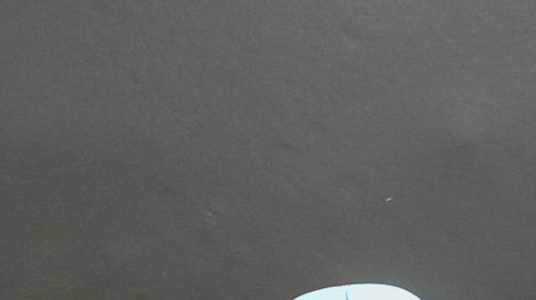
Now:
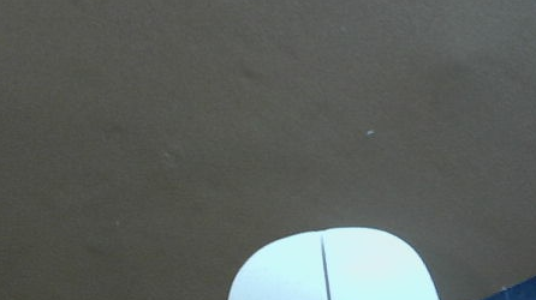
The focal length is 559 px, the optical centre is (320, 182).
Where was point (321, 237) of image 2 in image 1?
[345, 291]
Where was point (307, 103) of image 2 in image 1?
[334, 172]
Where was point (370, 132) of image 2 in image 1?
[389, 199]
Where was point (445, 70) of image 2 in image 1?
[455, 147]
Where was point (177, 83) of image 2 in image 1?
[221, 152]
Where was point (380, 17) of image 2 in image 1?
[399, 100]
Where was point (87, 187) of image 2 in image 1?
[138, 241]
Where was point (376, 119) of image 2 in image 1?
[394, 188]
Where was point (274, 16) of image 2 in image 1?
[307, 96]
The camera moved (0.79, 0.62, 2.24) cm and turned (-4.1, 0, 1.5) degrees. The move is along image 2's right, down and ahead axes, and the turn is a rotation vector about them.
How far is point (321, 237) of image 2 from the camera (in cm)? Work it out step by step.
Match in image 1: (345, 291)
Lens distortion: small
With the camera's turn undone = (345, 291) rotated by (4.1, 0, -1.5) degrees = (347, 249)
Disparity in x = 347 - 321 = 26 px
Pixels from centre = 347 - 320 = 27 px
Depth = (focal length · move right - pixels from centre · move ahead) / disparity = (559 · 0.79 - 27 · 2.24) / 26 = (441.61 - 60.48) / 26 = 381.13 / 26 = 14.7 cm
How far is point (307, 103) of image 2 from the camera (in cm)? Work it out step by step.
Match in image 1: (334, 172)
Lens distortion: small
With the camera's turn undone = (334, 172) rotated by (4.1, 0, -1.5) degrees = (333, 132)
Disparity in y = 132 - 103 = 29 px
Pixels from centre = 132 - 182 = -50 px
Depth = (focal length · move down - pixels from centre · move ahead) / disparity = (559 · 0.62 - (-50) · 2.24) / 29 = (346.58 - (-112)) / 29 = 458.58 / 29 = 15.8 cm
